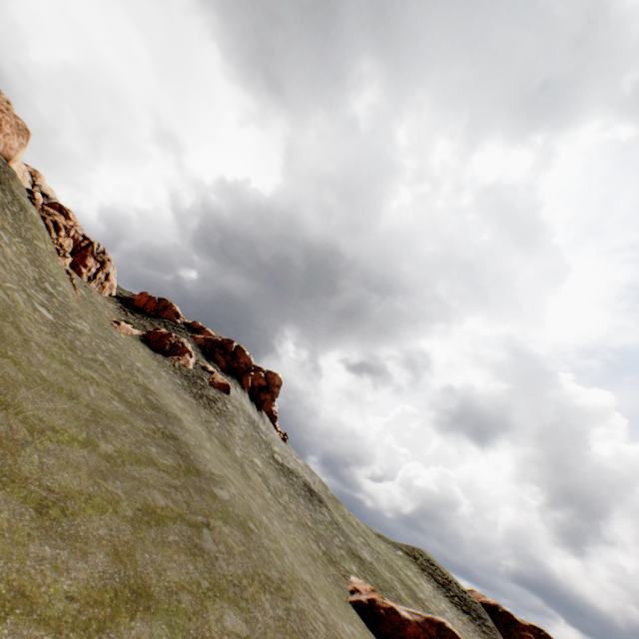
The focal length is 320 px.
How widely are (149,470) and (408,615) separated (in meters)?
21.0

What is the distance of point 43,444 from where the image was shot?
9992mm

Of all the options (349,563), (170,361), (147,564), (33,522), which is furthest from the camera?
(170,361)

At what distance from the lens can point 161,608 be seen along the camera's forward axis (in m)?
8.27

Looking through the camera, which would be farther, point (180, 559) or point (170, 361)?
point (170, 361)

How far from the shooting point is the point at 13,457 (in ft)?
28.3

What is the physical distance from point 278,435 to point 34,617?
4933 centimetres

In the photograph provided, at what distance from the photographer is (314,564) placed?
68.5 ft

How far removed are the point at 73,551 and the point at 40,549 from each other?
872 millimetres

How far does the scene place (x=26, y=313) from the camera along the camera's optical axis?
1677 cm

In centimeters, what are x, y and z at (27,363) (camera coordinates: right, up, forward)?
(-1183, -180, 1294)

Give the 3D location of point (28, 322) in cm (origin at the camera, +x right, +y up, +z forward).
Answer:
(-1460, -18, 1603)

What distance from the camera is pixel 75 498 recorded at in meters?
9.20

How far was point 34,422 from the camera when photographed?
10438 mm

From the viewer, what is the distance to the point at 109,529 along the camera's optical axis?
9.18 meters

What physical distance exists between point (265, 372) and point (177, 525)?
1882 inches

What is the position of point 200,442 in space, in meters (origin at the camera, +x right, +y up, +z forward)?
(-7.87, -8.13, 21.06)

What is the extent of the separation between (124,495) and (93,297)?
32275 millimetres

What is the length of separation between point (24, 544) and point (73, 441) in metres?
5.19

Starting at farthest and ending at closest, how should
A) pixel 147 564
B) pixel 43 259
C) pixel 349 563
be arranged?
pixel 349 563, pixel 43 259, pixel 147 564

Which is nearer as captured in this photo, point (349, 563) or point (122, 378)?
point (122, 378)

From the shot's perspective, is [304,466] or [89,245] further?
[304,466]

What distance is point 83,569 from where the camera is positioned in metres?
7.55
